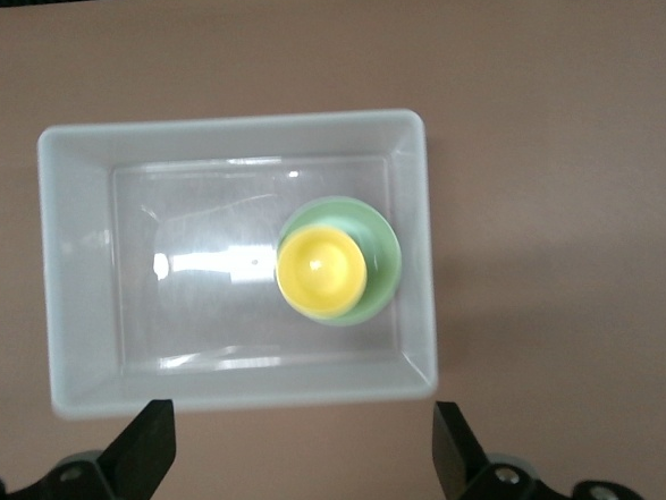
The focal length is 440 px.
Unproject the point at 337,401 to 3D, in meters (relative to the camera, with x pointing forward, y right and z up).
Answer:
(0.461, 0.005, -0.161)

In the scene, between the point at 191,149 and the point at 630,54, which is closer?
the point at 191,149

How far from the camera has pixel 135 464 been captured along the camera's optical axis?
120 mm

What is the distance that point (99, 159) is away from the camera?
431mm

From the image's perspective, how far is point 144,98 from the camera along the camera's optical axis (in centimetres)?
46.4

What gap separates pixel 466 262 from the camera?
470mm

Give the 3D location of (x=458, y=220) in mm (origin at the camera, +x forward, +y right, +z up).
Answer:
(471, 135, 31)

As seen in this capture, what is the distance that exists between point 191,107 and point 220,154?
2.59 inches

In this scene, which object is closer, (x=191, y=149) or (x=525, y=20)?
(x=191, y=149)

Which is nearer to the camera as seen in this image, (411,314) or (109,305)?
(411,314)

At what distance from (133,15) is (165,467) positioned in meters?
0.482

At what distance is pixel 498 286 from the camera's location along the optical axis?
47.0 centimetres

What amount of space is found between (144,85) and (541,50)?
427 mm

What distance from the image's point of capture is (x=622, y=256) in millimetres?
476

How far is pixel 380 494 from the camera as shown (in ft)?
1.507

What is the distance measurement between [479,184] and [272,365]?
293 millimetres

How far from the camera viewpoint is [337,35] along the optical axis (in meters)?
0.473

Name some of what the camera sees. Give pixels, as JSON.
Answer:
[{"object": "clear bin", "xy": [238, 121]}]
